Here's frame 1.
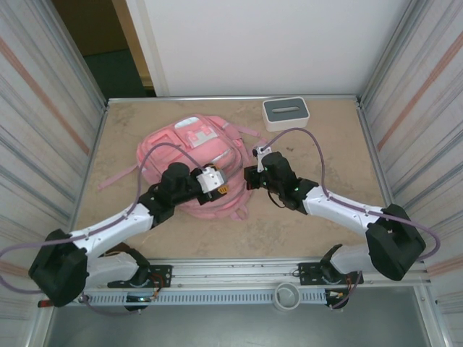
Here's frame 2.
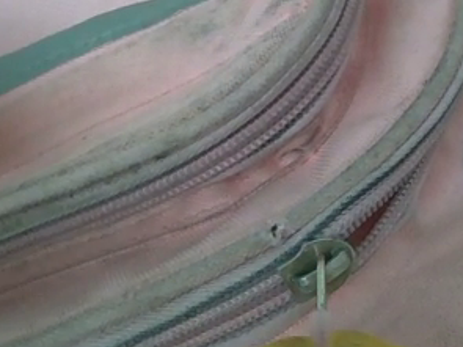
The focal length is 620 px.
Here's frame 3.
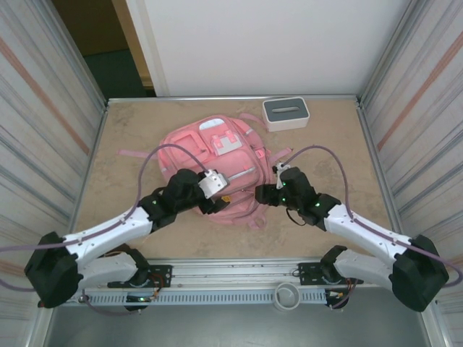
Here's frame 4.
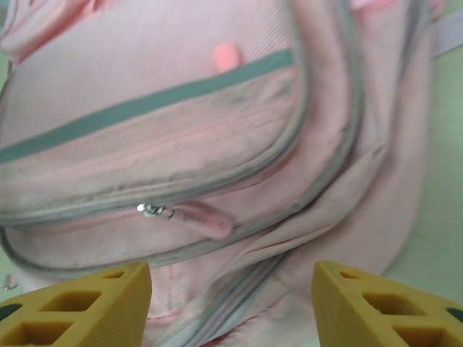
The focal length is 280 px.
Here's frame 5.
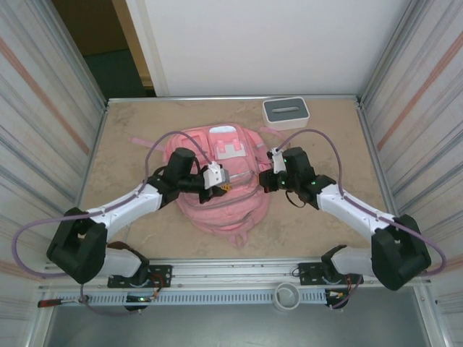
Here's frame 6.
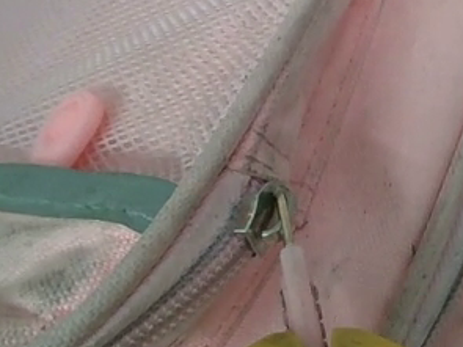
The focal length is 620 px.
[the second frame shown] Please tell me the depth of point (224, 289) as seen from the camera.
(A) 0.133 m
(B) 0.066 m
(A) 0.133 m

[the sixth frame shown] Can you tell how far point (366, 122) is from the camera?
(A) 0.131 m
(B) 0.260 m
(A) 0.131 m

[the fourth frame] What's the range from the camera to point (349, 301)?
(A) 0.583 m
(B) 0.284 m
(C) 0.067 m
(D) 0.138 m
(C) 0.067 m

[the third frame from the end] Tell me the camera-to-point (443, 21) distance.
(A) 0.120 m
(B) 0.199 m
(B) 0.199 m

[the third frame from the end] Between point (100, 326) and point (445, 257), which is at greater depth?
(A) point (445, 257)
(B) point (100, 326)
(A) point (445, 257)

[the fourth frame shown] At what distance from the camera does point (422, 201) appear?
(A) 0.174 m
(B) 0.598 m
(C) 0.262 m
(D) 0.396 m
(A) 0.174 m

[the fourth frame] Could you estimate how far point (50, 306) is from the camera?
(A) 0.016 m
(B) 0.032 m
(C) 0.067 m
(C) 0.067 m

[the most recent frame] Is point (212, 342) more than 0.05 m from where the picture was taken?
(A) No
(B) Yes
(B) Yes

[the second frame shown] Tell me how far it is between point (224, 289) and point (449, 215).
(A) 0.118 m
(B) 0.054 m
(B) 0.054 m

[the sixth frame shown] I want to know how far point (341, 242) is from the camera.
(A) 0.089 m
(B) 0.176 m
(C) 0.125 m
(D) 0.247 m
(C) 0.125 m

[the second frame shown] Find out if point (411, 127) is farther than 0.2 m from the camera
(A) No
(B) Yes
(A) No

